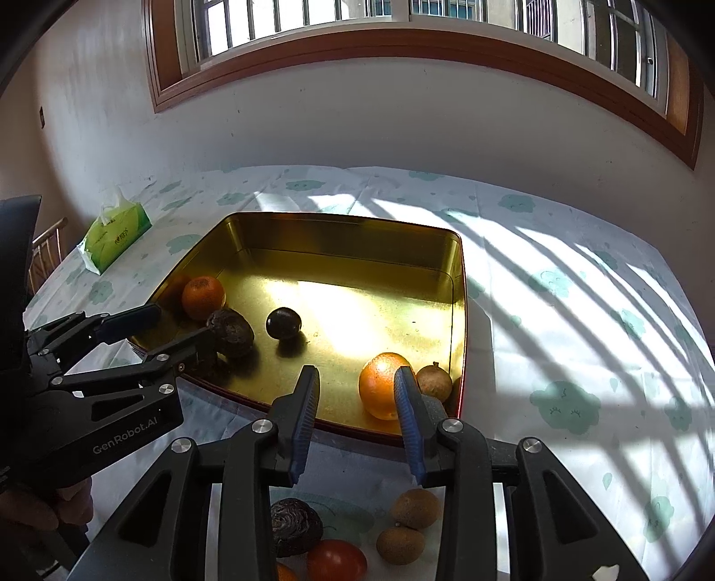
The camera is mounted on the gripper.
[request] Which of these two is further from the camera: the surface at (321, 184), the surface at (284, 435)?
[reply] the surface at (321, 184)
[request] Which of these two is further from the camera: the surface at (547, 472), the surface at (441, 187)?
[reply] the surface at (441, 187)
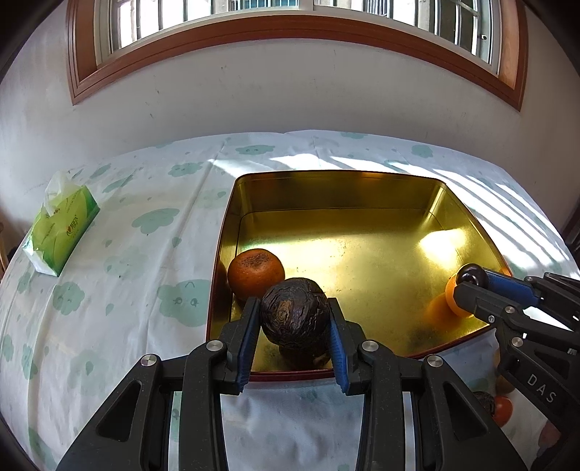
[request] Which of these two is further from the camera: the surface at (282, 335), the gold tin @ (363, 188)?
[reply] the gold tin @ (363, 188)
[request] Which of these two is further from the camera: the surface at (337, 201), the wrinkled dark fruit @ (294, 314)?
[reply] the surface at (337, 201)
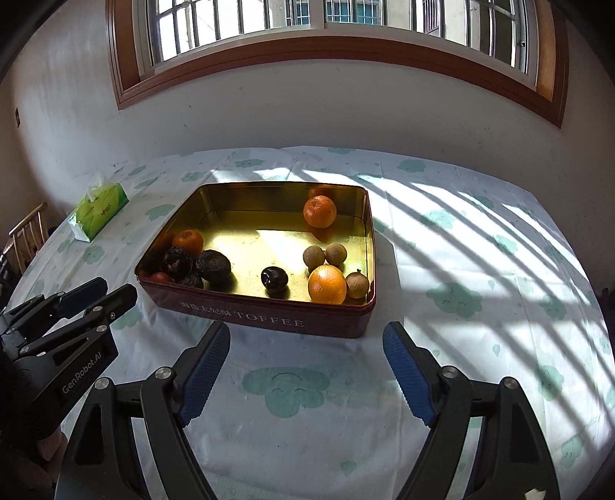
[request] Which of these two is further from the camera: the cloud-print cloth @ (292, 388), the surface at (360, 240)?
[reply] the surface at (360, 240)
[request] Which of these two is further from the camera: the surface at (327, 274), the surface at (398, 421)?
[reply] the surface at (327, 274)
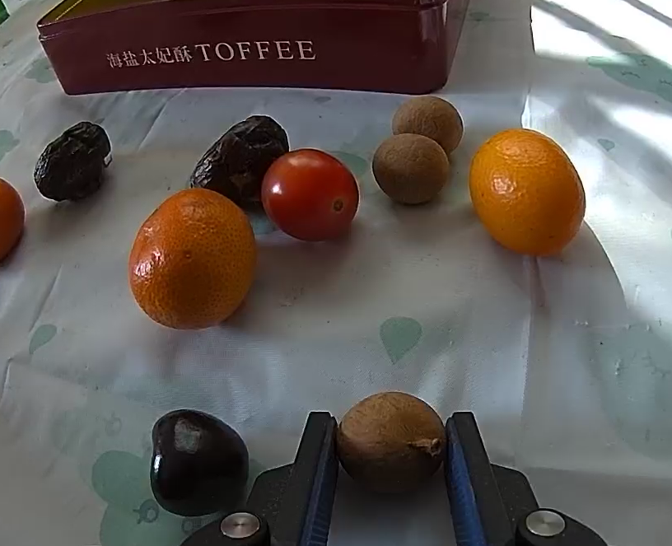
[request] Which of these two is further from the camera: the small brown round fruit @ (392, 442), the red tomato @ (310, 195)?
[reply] the red tomato
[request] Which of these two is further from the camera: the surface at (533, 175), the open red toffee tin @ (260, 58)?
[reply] the open red toffee tin @ (260, 58)
